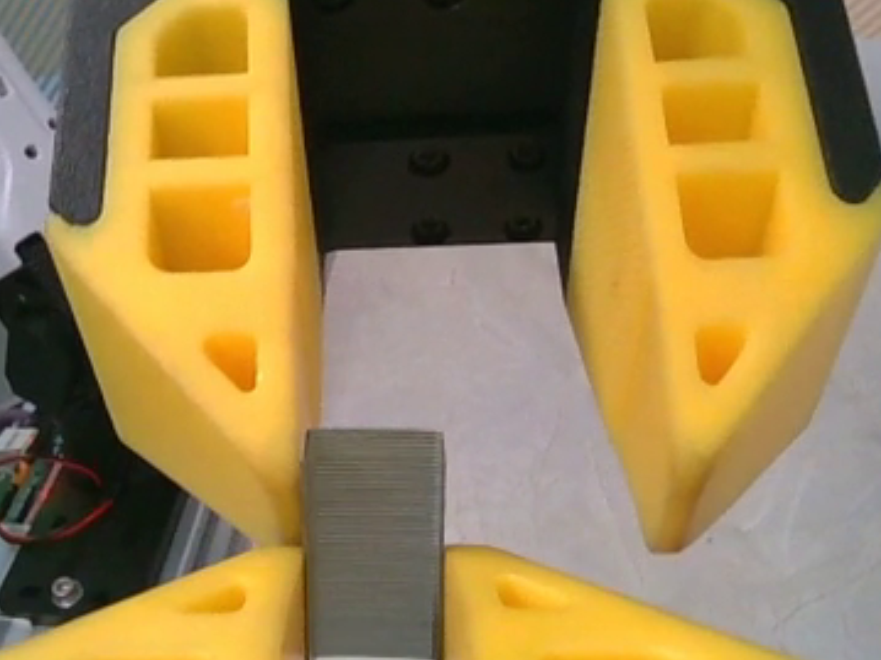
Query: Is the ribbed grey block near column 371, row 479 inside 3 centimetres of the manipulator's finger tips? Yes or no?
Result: Yes
